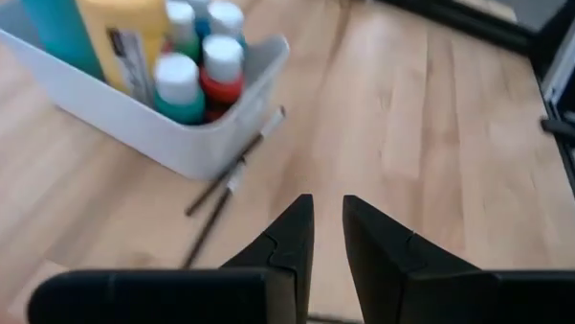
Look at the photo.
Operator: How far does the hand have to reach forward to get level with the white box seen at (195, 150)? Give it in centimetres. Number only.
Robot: 11.6
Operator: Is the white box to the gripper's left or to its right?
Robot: left
